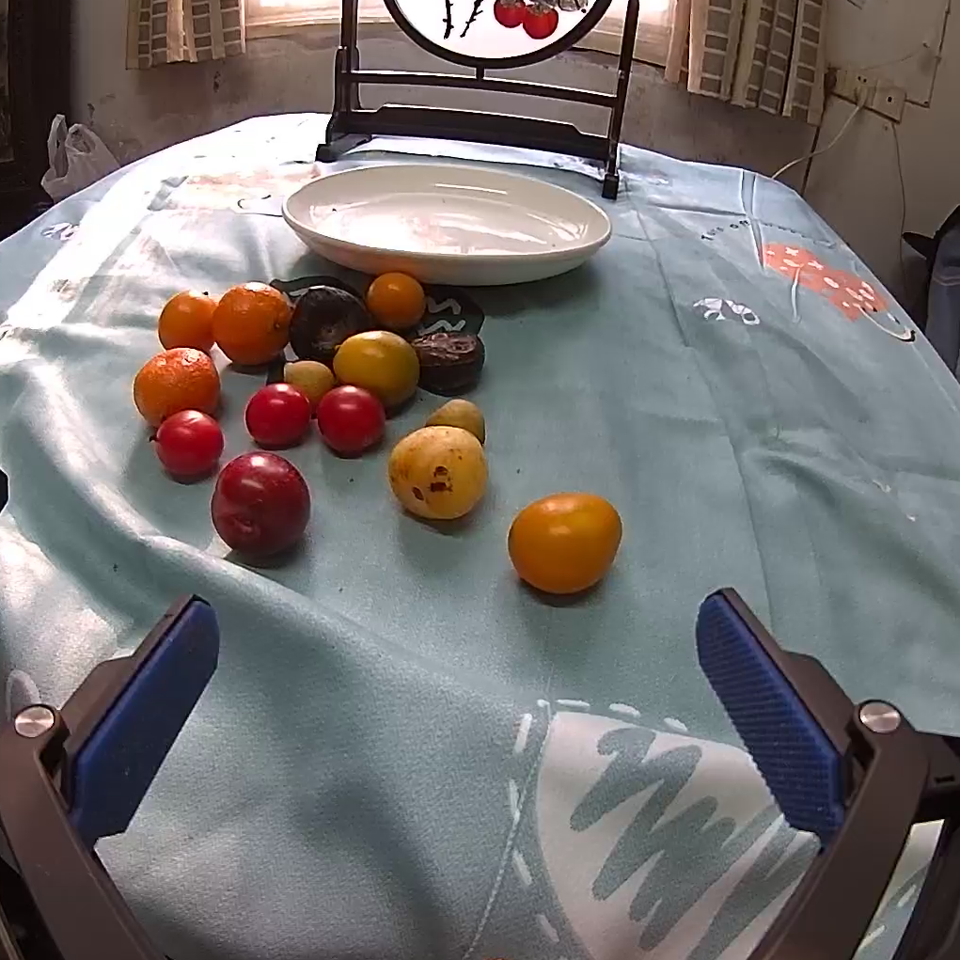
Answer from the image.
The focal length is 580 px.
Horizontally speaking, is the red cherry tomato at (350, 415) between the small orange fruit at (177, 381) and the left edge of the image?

no

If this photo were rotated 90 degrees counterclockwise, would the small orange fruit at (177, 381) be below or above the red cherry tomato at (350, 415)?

below

